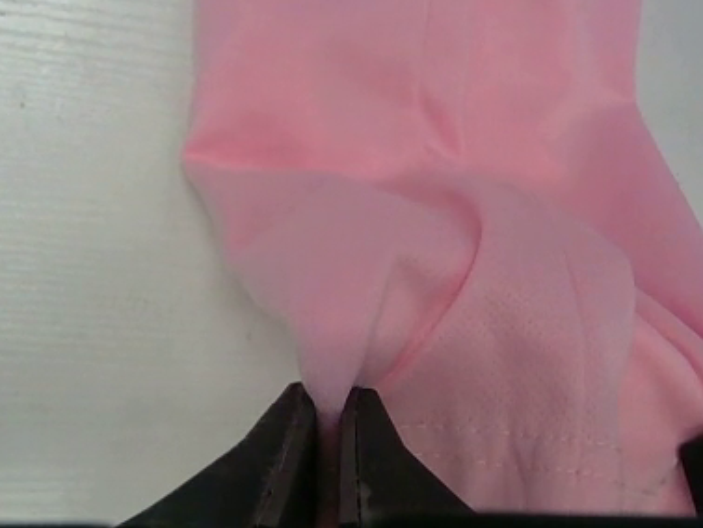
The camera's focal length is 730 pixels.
Q: distance between the pink t-shirt near <421, 142> and the spot at pixel <495, 58> (cm)? Round it. 5
Q: distance between the spot at pixel <190, 15> and the spot at pixel <690, 164> (cm)? Round it. 21
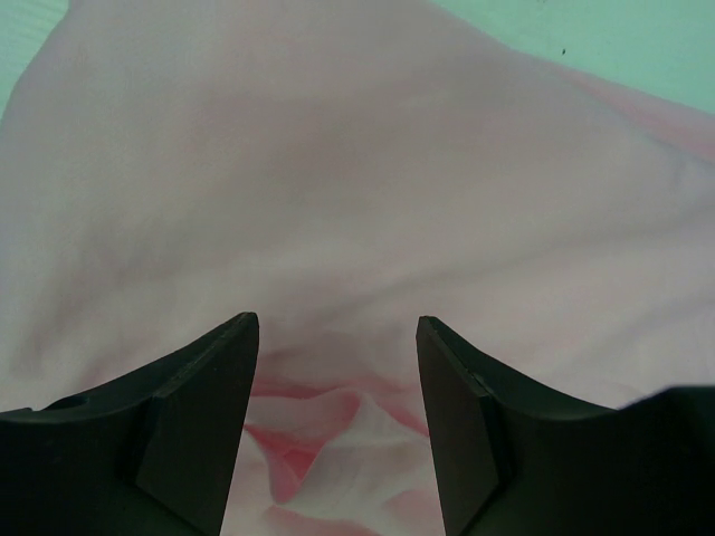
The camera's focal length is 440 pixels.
Q: distance between the pink t-shirt near <335, 168> and the spot at pixel <241, 348> (cm)? Round it. 8
Q: distance between the spot at pixel <711, 264> and the spot at pixel <559, 158> (cm)? Round it. 11
